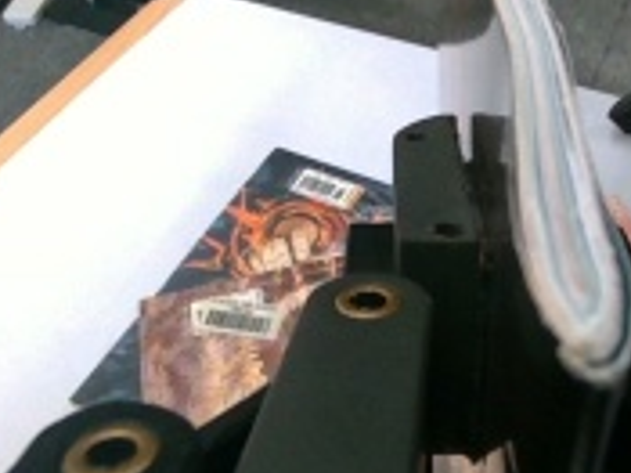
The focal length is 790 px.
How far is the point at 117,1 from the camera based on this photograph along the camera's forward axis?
1782mm

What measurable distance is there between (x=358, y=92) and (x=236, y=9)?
0.471 feet

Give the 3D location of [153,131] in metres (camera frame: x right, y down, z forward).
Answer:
(-0.105, -0.070, 0.535)

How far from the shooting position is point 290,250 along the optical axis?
16.72 inches

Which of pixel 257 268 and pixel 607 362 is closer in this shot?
pixel 607 362

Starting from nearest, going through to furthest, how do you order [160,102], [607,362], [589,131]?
[607,362]
[589,131]
[160,102]

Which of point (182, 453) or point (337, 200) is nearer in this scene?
point (182, 453)

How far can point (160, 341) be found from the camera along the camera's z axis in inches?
15.36

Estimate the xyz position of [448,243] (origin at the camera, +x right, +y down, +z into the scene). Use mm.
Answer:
(15, 1, 84)

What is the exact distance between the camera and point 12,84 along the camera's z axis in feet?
5.446

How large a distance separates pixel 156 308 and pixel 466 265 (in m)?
0.334

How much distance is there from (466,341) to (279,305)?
312mm

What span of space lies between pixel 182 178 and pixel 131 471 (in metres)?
0.451

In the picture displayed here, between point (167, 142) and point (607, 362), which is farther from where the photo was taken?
point (167, 142)

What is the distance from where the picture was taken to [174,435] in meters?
0.065

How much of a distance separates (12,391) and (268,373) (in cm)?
14.0

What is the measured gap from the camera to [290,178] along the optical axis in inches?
18.02

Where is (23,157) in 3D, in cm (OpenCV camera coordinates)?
(-18.6, -5.2, 53.4)

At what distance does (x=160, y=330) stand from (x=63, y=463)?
1.106 feet

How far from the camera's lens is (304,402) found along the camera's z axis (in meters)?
0.065

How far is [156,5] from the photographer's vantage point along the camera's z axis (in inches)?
26.10

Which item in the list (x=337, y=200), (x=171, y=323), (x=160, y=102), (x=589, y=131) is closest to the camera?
(x=171, y=323)

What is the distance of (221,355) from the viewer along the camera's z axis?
0.382 metres
